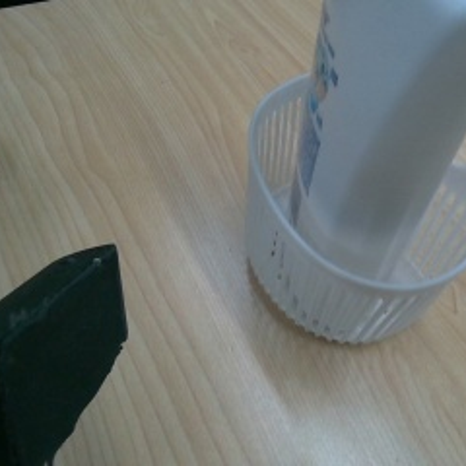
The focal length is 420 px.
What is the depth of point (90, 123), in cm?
33.6
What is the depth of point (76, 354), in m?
0.070
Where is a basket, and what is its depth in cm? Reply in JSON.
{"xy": [348, 307], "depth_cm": 19.6}
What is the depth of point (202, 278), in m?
0.264
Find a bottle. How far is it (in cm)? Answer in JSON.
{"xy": [412, 55], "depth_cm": 11.3}
